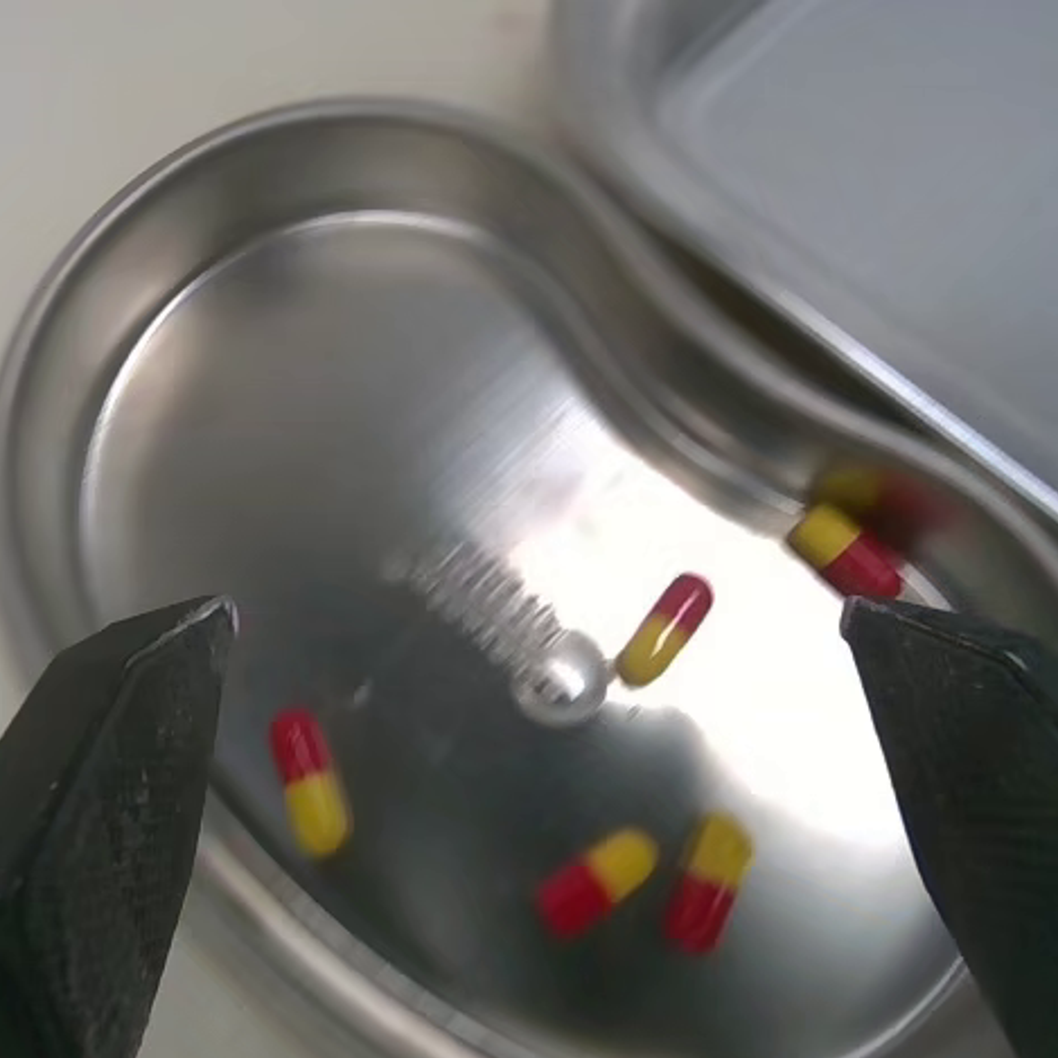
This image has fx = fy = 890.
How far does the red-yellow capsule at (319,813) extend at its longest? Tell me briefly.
That's around 2.3 centimetres.
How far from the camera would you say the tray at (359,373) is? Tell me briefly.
16.9 centimetres, roughly.
